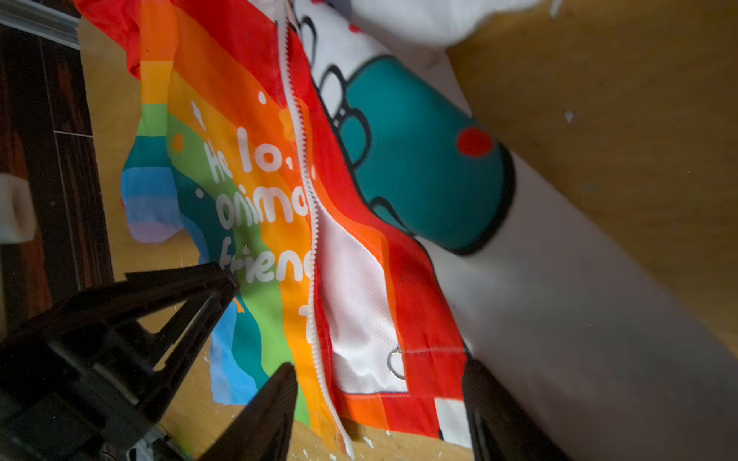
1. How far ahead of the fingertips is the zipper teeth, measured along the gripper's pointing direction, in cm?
14.0 cm.
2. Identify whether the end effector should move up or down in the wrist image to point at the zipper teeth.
Up.
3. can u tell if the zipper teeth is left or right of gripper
Left.
